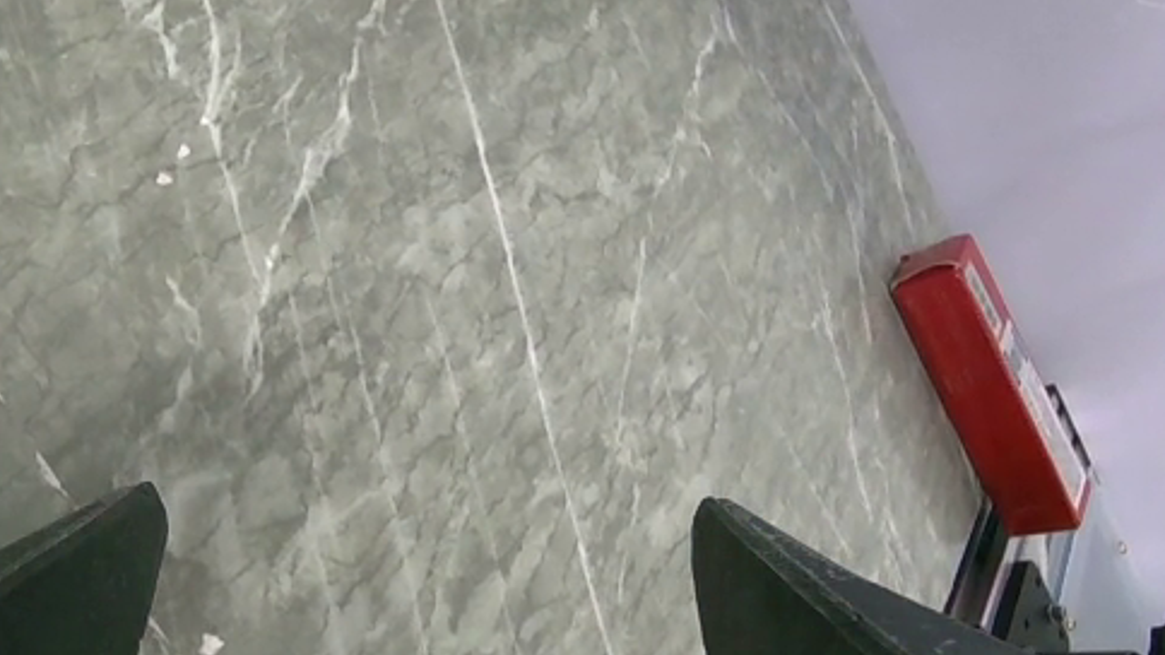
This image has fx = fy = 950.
Prompt: For grasp planning: is the width of the red box located at (1007, 422) less than 120 millimeters?
Response: yes

Prompt: Which horizontal direction must the red box located at (1007, 422) itself travel to be centred in the picture?
Response: left

